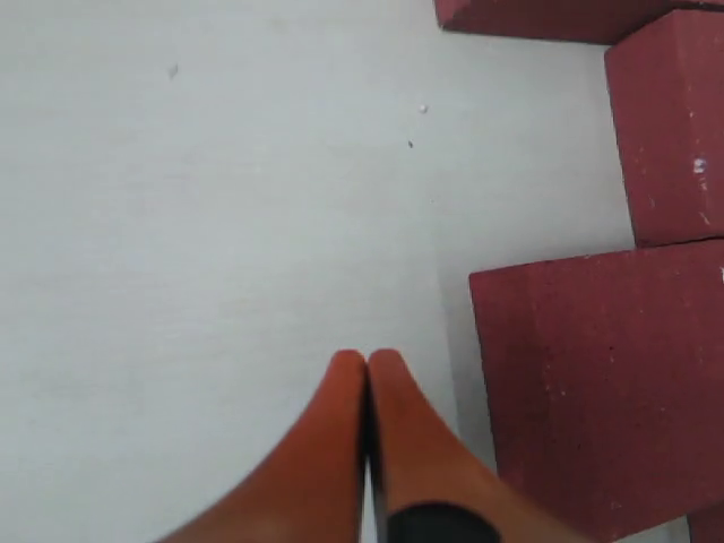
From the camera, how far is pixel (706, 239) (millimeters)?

283 mm

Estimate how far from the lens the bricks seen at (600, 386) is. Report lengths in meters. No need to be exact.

0.24 m

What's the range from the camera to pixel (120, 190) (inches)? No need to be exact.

9 in

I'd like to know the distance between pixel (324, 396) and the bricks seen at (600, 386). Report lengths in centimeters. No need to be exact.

18 cm

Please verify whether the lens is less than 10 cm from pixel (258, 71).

no

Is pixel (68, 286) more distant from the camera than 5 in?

yes

